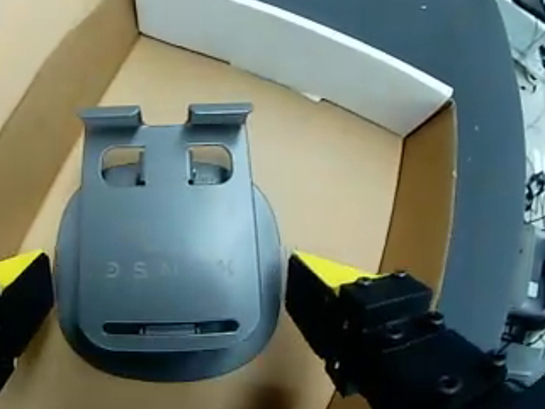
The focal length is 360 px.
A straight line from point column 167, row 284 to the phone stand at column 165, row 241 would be 13 mm long.
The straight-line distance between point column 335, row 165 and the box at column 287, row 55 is 49 mm.
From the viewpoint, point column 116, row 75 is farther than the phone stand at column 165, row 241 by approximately 28 mm.
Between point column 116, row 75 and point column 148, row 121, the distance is 26 mm.
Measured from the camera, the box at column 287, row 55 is 133 mm away.
